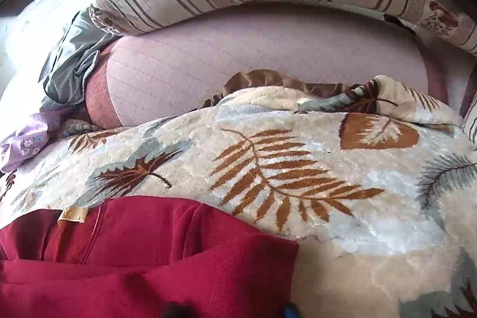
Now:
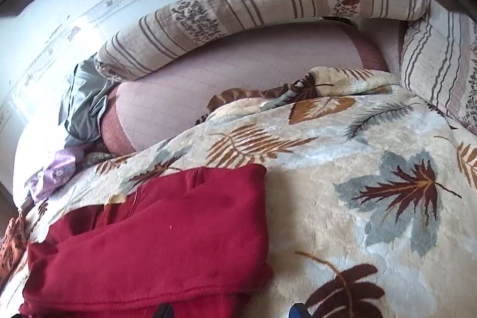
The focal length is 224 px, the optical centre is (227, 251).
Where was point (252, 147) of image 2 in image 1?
[286, 176]
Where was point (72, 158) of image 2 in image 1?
[45, 126]
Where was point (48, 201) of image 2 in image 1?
[16, 172]
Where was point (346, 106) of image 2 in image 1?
[410, 140]
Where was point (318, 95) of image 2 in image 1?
[376, 111]
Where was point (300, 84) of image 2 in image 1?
[359, 91]
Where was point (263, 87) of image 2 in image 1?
[305, 77]
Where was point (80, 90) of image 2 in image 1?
[72, 41]
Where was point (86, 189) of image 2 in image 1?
[54, 170]
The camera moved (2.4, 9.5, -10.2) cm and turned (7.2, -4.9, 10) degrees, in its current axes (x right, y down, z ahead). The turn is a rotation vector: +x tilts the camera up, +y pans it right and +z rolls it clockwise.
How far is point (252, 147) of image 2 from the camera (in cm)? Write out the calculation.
In image 1: (286, 176)
Lens distortion: too large to triangulate
Depth ≈ 29.5 cm
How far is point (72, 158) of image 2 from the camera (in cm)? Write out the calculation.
In image 1: (45, 126)
Lens distortion: too large to triangulate
Depth ≈ 45.3 cm
